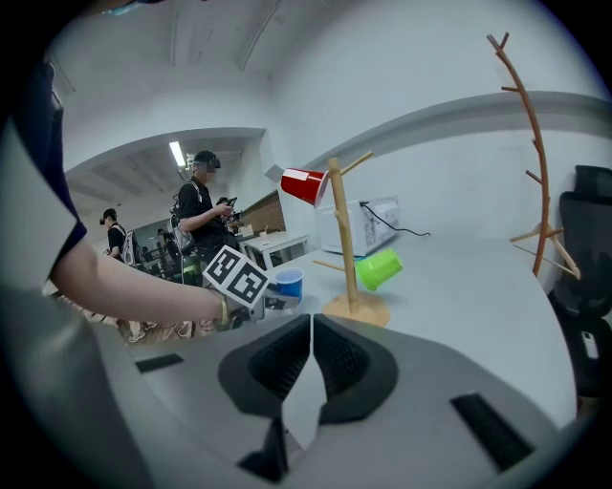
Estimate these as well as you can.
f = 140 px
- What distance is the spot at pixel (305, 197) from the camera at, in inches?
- 9.8 in
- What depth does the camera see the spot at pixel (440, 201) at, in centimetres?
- 70.0 cm
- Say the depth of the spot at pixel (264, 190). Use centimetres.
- 255.3 cm
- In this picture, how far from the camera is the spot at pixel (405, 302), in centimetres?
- 30.6 cm
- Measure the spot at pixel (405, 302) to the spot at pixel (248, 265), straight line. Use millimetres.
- 366 mm
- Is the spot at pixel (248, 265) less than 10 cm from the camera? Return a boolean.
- False
